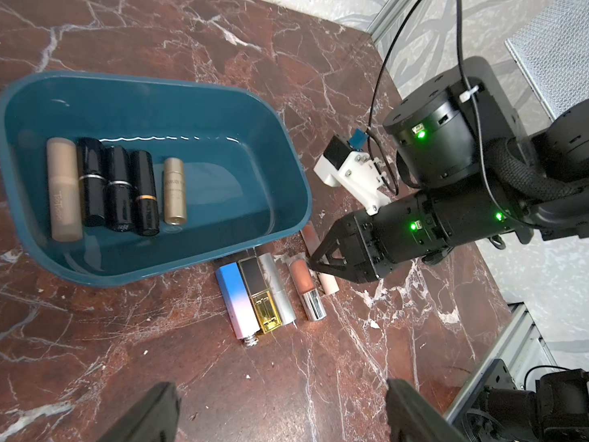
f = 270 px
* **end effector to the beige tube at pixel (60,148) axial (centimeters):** 17.9
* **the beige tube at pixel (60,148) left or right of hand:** left
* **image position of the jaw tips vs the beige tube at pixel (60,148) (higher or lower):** lower
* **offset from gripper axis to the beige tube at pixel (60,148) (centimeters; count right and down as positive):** [-18.9, -4.9]
